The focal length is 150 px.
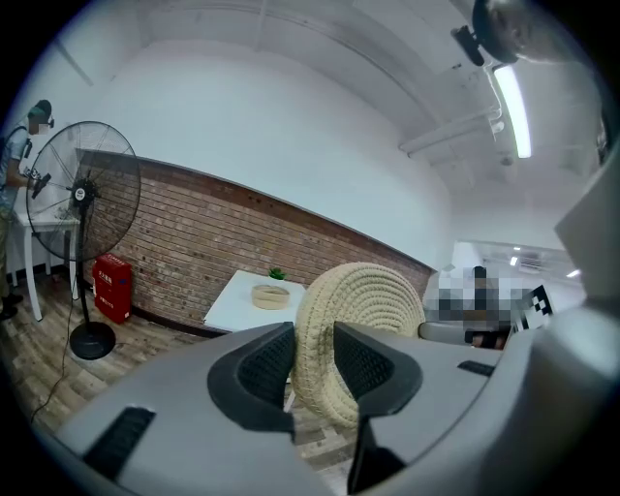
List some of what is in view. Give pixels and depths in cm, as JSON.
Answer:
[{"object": "brick wall", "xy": [194, 232], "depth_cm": 103.4}]

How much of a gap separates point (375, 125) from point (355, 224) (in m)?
1.317

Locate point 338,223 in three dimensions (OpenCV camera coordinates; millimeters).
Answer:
(256, -258, 1380)

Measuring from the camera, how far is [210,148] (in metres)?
0.884

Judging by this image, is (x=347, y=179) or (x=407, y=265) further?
(x=407, y=265)

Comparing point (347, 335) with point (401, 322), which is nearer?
point (347, 335)

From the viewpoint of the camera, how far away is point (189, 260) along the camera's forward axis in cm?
103.7

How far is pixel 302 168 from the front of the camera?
46.11 inches

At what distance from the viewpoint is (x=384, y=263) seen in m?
1.807

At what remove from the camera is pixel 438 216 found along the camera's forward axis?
2.044m

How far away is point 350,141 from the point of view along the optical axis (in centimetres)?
129.9

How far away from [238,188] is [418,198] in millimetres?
2280

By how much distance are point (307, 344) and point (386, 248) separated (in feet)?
6.386

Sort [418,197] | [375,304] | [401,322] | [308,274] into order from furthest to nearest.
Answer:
1. [418,197]
2. [308,274]
3. [401,322]
4. [375,304]

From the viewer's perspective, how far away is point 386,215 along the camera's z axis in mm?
1568

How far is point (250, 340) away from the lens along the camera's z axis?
77mm

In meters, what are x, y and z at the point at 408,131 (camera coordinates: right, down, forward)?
(1.437, -1.779, 1.593)

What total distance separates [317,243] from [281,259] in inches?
14.99
